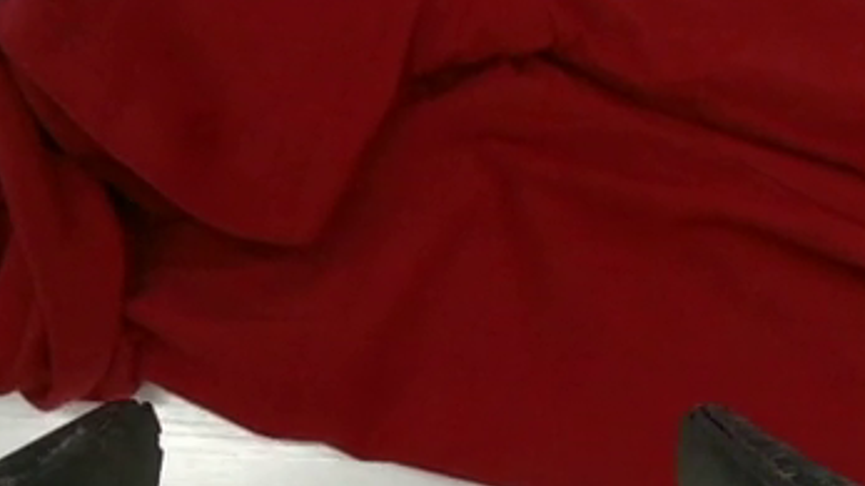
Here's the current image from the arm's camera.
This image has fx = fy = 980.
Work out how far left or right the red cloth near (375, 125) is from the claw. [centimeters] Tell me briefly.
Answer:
Should be 2.0 centimetres left.
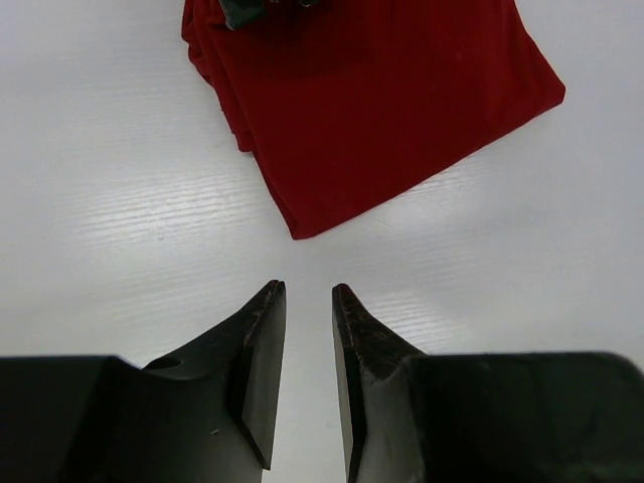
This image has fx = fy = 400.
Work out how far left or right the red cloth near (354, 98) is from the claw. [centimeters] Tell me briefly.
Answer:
Should be 2.8 centimetres right.
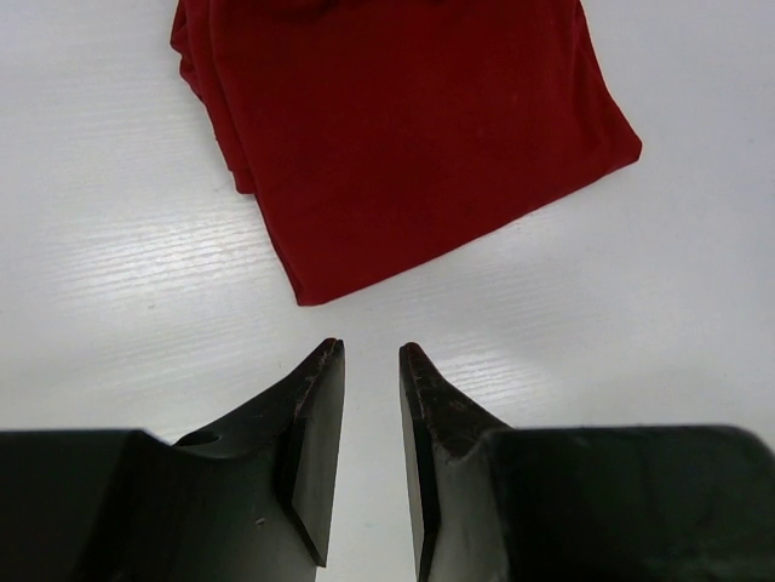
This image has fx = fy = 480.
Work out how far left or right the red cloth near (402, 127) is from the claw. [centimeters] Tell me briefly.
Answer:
Should be 1.3 centimetres right.
